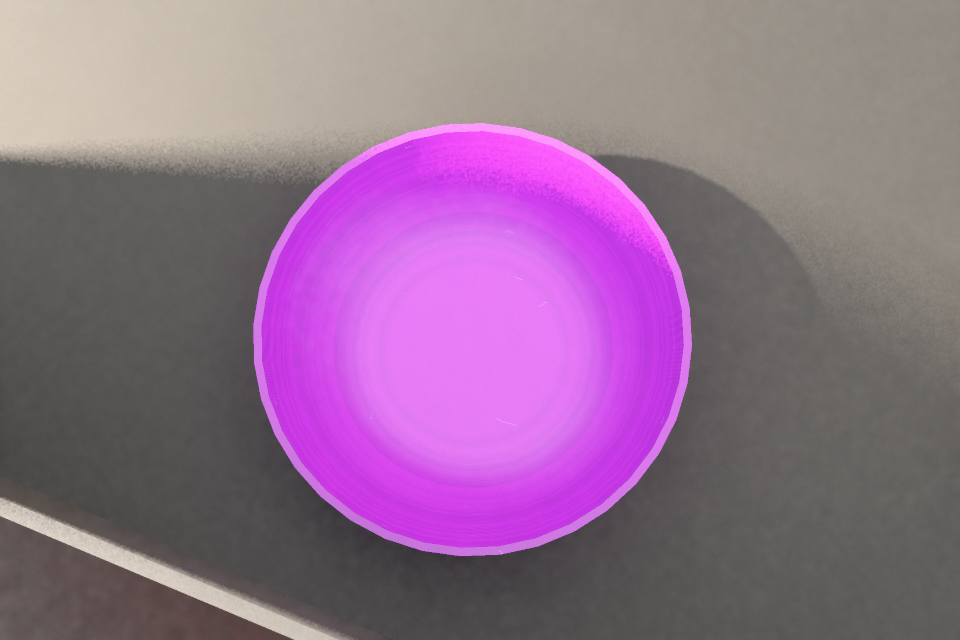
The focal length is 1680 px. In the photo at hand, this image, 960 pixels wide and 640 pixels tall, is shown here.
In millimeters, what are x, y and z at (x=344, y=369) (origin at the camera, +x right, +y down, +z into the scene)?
(-52, 19, 649)

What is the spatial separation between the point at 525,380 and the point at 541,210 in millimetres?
66

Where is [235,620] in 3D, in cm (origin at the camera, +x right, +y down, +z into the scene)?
(-9.3, 11.4, 63.9)

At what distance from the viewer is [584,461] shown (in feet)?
2.081

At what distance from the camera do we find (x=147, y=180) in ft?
2.206

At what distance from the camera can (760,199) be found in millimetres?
668

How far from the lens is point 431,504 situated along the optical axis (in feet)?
2.069

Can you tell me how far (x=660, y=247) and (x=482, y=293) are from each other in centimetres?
7.6

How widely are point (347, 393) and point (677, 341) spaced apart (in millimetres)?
129

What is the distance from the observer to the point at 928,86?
0.676m

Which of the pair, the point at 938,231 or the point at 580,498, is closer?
the point at 580,498

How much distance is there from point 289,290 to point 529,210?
99 millimetres

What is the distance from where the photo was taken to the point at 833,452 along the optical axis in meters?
0.651

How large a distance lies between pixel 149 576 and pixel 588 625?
0.217m

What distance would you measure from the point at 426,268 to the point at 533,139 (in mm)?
69

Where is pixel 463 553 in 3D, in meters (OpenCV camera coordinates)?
(-0.006, 0.084, 0.605)

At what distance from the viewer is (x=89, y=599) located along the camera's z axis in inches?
25.22

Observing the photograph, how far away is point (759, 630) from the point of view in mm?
639

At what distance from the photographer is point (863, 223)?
66.6cm
